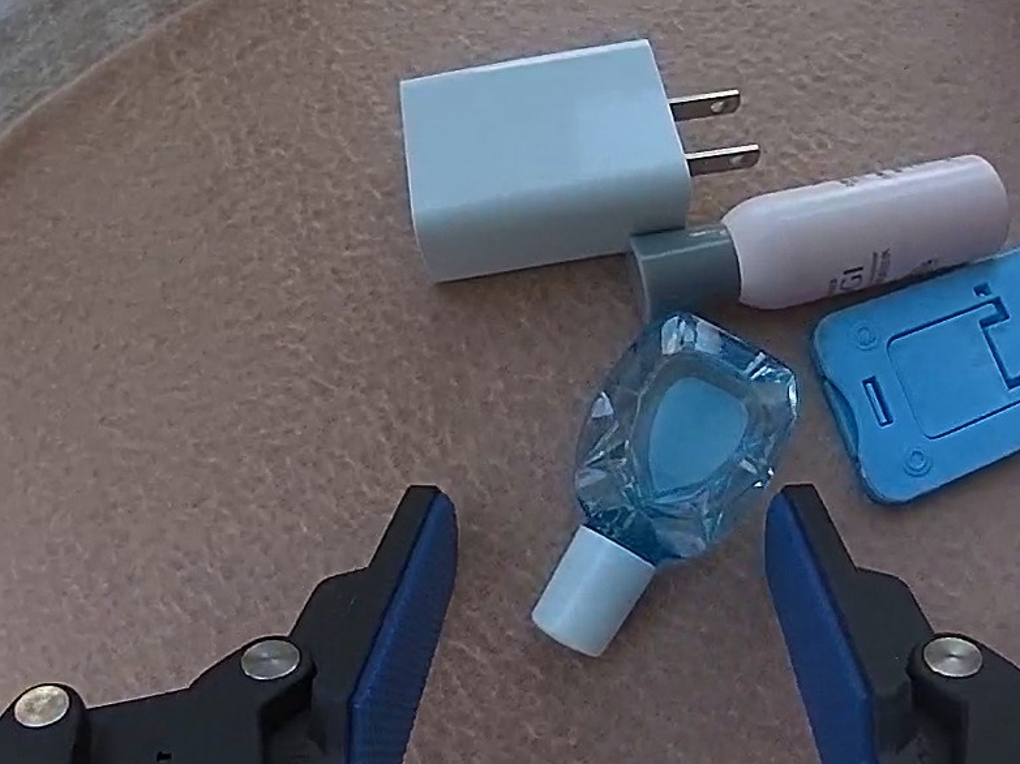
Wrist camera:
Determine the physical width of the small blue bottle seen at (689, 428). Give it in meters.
roughly 0.026 meters
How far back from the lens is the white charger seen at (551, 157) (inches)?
roughly 5.1 inches
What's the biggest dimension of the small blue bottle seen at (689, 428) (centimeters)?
roughly 5.4 centimeters
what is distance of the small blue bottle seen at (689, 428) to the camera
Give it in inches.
roughly 4.7 inches
